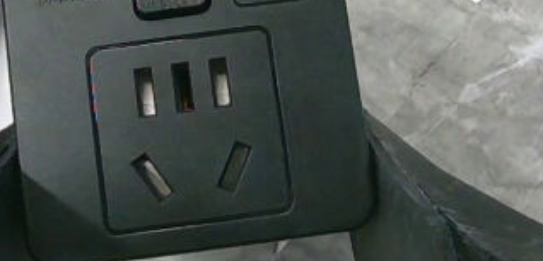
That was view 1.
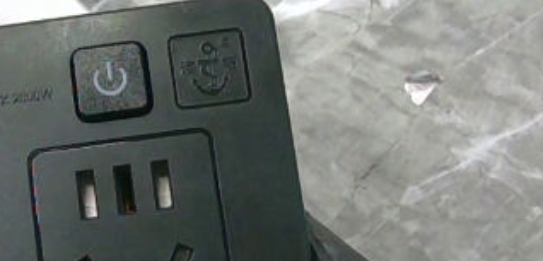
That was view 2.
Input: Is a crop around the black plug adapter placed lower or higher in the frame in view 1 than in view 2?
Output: higher
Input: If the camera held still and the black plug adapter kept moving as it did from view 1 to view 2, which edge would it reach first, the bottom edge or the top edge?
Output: the bottom edge
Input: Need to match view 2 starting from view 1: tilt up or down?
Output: up
